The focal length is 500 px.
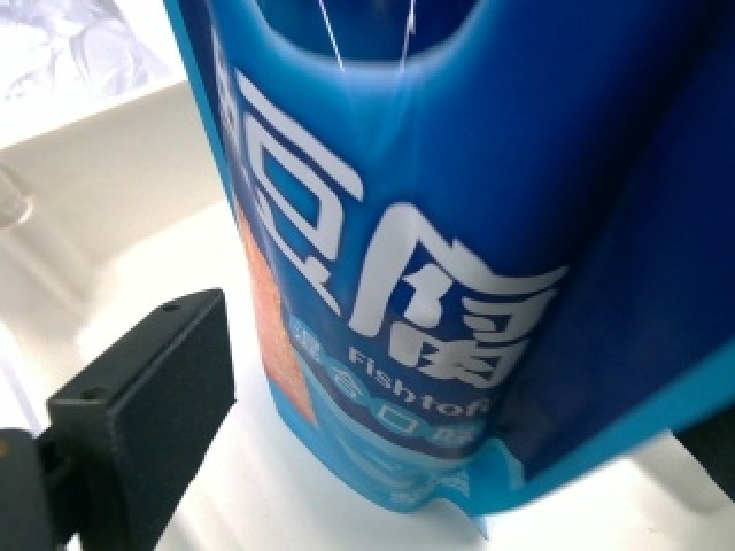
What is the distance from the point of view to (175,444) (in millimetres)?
74

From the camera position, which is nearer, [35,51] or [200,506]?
[200,506]

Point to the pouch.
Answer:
[460,230]

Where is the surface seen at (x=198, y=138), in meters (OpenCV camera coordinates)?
(-0.086, -0.070, 0.260)

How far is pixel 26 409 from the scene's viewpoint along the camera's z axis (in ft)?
0.748

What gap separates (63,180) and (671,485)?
301mm

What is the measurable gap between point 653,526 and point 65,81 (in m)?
0.350

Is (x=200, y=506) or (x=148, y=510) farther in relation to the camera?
(x=200, y=506)

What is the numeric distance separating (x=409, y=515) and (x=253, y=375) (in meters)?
0.094

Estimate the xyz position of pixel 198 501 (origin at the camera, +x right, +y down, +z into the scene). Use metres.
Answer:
(-0.068, 0.091, 0.204)

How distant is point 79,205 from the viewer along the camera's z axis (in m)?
0.241

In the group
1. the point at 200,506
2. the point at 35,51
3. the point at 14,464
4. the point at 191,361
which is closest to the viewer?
the point at 14,464

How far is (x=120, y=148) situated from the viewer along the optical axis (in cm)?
23.8

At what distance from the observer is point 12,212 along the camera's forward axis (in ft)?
0.697

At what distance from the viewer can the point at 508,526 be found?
202 millimetres

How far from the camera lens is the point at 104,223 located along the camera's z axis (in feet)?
0.839

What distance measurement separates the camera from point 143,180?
0.256 meters
